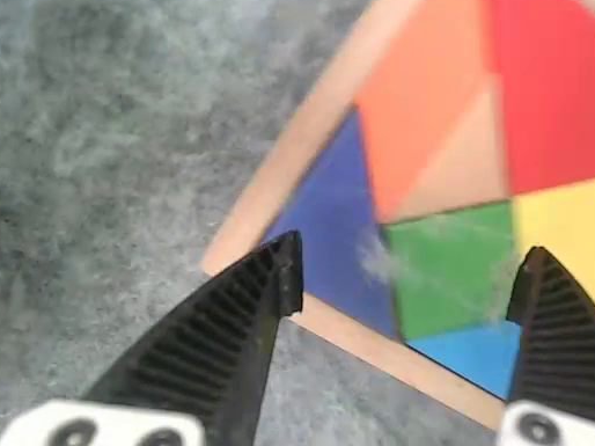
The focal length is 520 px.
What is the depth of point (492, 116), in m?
0.142
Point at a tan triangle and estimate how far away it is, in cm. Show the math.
Location: (464, 174)
Edges: (440, 150), (505, 197)
Apparent size = sqrt((505 - 440)**2 + (197 - 150)**2) = 80 px
Real size ~ 2.3 cm
Depth = focal length * real size / apparent size = 520 * 2.3 / 80 = 14.9 cm
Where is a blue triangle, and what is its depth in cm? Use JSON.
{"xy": [477, 352], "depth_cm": 15.9}
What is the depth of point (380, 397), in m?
0.168
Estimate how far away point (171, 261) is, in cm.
15.2
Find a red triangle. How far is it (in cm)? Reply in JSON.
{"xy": [590, 109], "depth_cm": 14.3}
